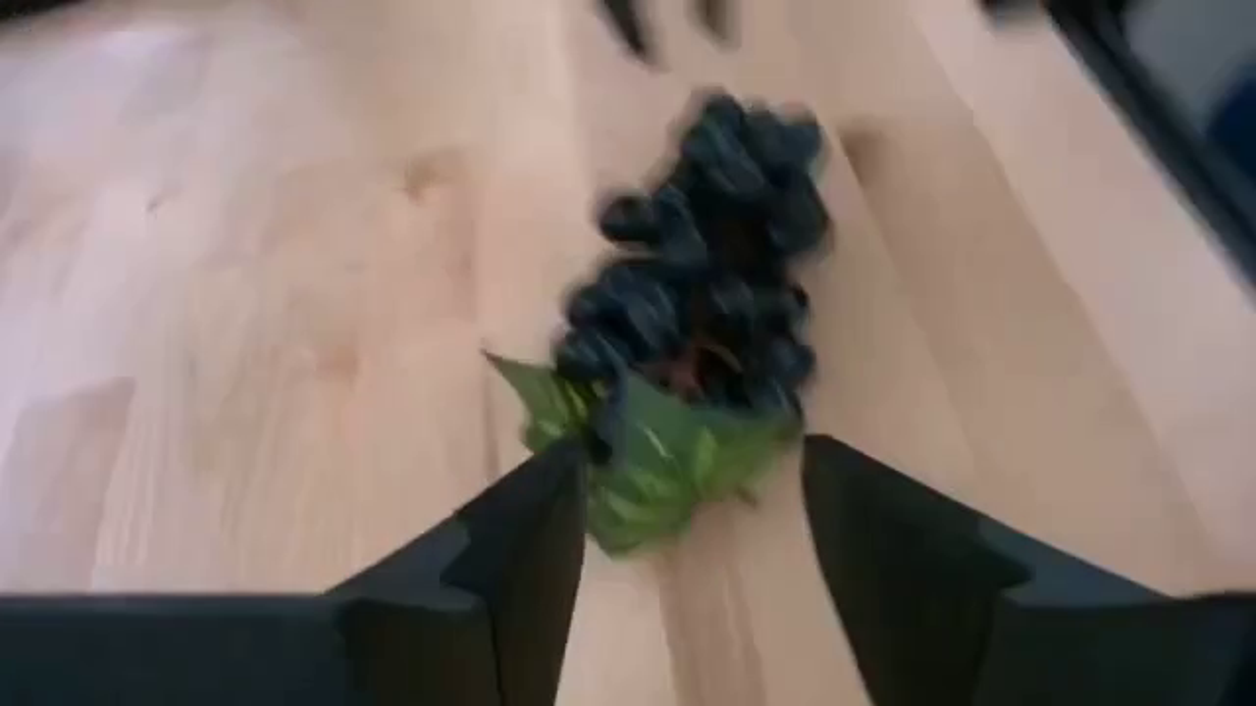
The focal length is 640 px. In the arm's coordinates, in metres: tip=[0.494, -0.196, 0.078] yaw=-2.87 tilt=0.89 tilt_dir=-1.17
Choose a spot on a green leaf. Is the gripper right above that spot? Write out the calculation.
Green leaf: pixel (658, 461)
Going straight down, the gripper lands at: (714, 566)
Gap right in the image ≈ -0.009 m
Gap up in the image ≈ 0.012 m
Image right, in the arm's axes = (cos(yaw), sin(yaw)) = (cos(-2.87), sin(-2.87)) = (-0.963, -0.268)
Image up, in the arm's axes = (-sin(yaw), cos(yaw)) = (0.268, -0.963)
Move = gap right × image right + gap up × image up = -0.009 × (-0.963, -0.268) + 0.012 × (0.268, -0.963) = (0.012, -0.009) m
Target = tip + move = (0.494, -0.196) + (0.012, -0.009) = (0.506, -0.205) m
Length of the move = √(0.012² + (-0.009)²) = 0.015 m
Lined up (within 0.02 m)? 0.015 < 0.02, so yes
